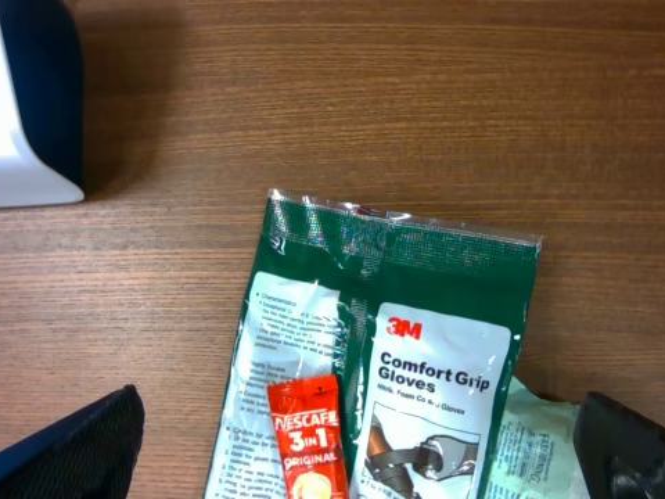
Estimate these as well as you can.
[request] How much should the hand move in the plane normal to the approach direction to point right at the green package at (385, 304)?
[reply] It's 12 millimeters right and 40 millimeters down.
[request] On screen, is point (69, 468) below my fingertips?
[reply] Yes.
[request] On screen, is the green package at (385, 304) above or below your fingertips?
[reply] The green package at (385, 304) appears above the fingertips in the image.
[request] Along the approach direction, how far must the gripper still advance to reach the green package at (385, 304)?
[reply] 109 millimeters forward.
